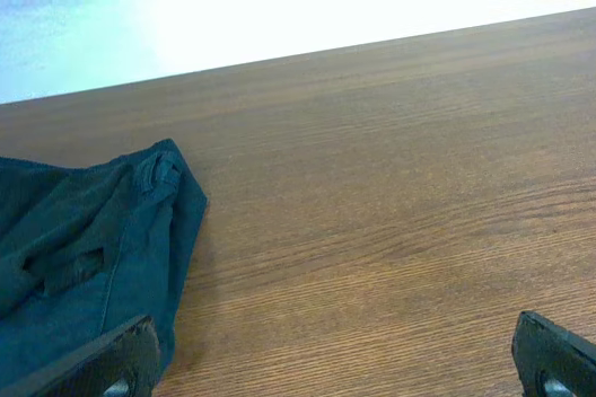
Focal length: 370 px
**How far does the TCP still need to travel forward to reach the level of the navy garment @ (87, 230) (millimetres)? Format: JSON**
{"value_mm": 147}

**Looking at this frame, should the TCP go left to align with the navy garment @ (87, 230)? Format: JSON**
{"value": true}

